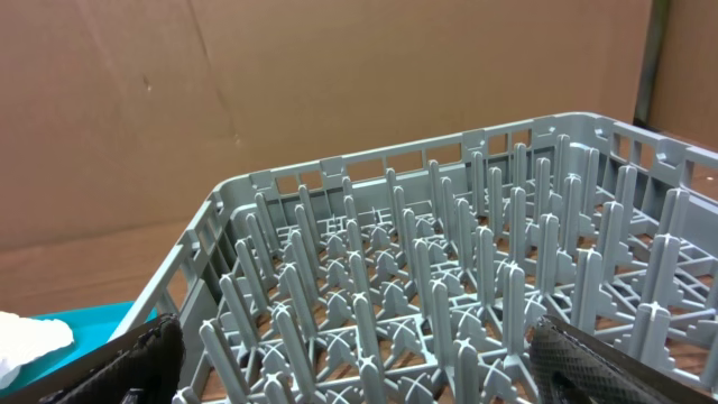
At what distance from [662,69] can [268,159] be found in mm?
654

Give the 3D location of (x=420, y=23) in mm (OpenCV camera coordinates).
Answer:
(92, -254, 518)

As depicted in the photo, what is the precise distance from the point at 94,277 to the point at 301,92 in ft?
1.329

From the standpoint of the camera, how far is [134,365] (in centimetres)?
7.5

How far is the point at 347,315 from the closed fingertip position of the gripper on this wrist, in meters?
0.255

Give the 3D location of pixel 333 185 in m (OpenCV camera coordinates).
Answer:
(-0.029, -0.020, 0.483)

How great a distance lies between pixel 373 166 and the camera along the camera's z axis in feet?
1.651

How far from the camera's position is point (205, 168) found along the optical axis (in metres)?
0.605

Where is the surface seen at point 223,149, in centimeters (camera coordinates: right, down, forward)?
(-21.4, -8.3, 59.0)

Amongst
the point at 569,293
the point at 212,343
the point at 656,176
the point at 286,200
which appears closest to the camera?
the point at 212,343

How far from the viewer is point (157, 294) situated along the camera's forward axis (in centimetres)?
27.5

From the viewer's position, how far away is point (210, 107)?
1.831 ft

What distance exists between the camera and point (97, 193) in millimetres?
619

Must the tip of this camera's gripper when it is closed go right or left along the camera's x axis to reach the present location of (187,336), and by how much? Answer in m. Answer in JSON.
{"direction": "left", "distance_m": 0.140}

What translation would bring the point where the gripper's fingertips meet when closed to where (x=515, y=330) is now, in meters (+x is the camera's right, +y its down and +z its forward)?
(0.116, 0.059, 0.168)

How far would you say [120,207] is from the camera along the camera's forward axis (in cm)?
63.1

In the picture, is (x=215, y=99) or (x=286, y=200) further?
(x=215, y=99)

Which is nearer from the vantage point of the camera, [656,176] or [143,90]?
[656,176]

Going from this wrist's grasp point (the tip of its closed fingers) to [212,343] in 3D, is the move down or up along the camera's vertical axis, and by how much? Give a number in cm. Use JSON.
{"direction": "down", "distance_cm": 5.7}

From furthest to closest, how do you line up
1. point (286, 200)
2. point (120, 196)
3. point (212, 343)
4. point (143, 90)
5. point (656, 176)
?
1. point (120, 196)
2. point (143, 90)
3. point (286, 200)
4. point (656, 176)
5. point (212, 343)

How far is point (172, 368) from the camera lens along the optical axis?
3.54 inches

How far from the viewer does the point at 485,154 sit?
481 mm

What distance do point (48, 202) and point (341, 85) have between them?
0.546 meters

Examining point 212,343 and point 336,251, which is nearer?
point 212,343

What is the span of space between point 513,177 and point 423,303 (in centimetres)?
24.3

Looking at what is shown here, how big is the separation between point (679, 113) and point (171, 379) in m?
0.757

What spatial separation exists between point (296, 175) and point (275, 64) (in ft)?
0.606
